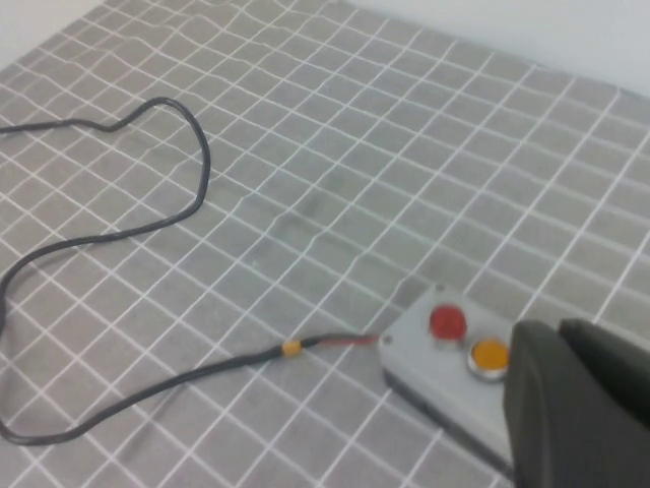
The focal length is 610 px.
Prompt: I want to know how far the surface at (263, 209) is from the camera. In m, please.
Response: 0.617

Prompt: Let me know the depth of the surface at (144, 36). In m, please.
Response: 0.856

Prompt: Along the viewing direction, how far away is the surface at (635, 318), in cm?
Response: 48.5

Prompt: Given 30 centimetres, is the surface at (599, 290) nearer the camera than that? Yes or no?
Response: No

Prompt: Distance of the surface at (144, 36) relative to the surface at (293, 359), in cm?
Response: 56.6

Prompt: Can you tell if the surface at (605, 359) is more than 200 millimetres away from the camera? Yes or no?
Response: No

